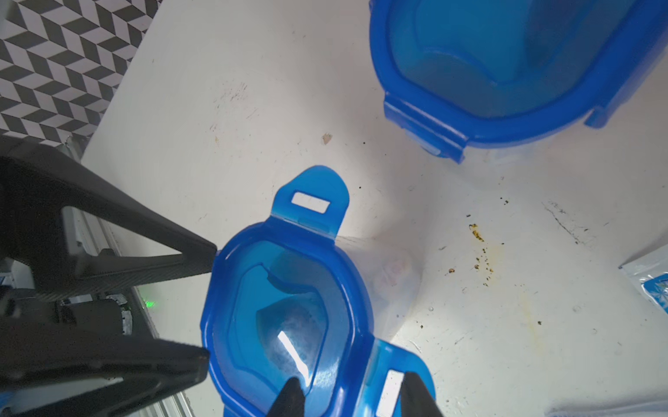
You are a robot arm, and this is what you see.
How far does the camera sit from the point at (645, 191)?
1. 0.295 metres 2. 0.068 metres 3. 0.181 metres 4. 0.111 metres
3
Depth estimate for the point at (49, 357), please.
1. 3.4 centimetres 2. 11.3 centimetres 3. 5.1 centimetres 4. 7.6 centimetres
4
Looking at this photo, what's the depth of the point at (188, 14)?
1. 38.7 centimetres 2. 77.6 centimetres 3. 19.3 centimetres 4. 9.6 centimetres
1
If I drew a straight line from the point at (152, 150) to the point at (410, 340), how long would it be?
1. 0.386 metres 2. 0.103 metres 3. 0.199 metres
1
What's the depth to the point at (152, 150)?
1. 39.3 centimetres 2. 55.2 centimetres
1
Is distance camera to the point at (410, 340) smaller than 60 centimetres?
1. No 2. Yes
2
